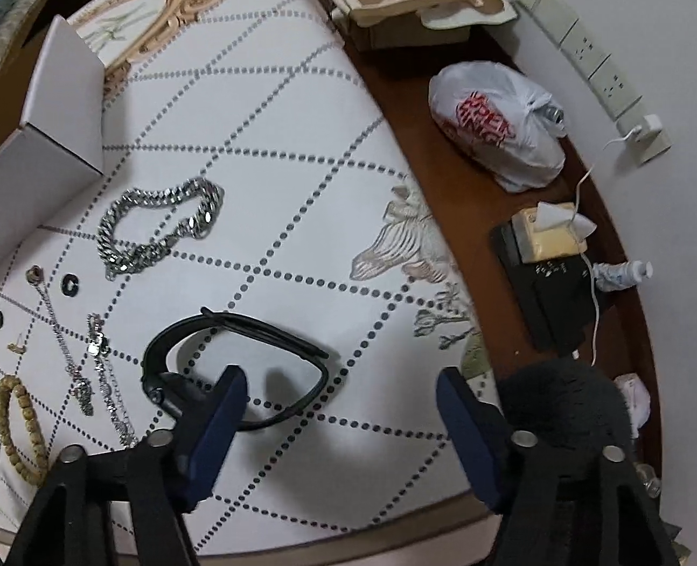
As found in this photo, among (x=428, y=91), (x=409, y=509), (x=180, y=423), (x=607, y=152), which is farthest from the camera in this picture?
(x=428, y=91)

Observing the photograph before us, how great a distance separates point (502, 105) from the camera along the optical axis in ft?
1.43

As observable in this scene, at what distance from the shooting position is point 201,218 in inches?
5.84

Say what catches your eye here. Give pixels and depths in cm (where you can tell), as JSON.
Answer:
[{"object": "tissue pack", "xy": [551, 235], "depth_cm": 50.6}, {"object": "chunky chain", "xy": [161, 224]}, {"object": "black band", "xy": [155, 358]}, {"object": "white plastic bag", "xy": [497, 124], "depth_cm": 44.6}]

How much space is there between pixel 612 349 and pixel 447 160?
0.55 meters

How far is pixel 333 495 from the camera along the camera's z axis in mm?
131

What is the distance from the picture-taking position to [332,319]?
0.14 meters

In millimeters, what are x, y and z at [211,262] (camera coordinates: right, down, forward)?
(-64, -10, 146)

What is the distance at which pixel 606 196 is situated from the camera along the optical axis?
0.51 m

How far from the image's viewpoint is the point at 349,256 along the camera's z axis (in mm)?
145

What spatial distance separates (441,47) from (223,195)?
0.80 m

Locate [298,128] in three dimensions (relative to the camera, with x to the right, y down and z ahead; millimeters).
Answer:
(-25, -78, 154)

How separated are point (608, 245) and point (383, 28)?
0.63 meters

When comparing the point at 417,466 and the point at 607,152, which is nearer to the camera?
the point at 417,466

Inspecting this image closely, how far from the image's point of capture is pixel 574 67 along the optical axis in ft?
1.37

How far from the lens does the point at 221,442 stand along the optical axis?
0.268 ft

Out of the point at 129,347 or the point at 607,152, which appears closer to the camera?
the point at 129,347

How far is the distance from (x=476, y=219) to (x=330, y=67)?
0.51 meters
